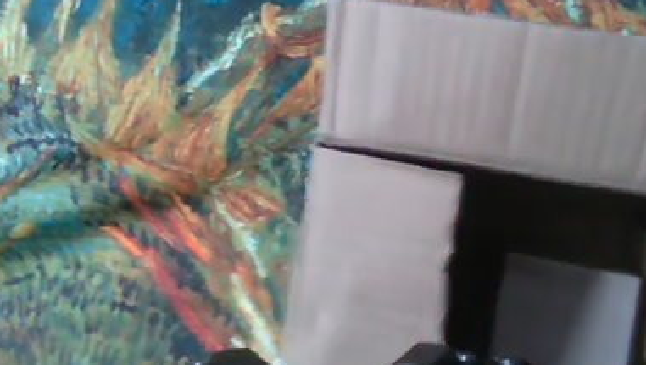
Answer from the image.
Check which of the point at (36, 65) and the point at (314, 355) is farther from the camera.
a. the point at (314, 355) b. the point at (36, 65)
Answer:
b. the point at (36, 65)
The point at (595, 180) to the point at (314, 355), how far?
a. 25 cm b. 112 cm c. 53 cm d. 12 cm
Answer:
d. 12 cm
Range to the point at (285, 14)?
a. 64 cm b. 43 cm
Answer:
b. 43 cm
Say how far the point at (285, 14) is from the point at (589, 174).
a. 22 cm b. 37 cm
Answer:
a. 22 cm
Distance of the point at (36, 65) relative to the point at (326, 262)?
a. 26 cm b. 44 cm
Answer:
a. 26 cm
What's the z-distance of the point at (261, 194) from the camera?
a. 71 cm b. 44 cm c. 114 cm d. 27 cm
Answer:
b. 44 cm
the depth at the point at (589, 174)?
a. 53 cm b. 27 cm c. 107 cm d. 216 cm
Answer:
b. 27 cm
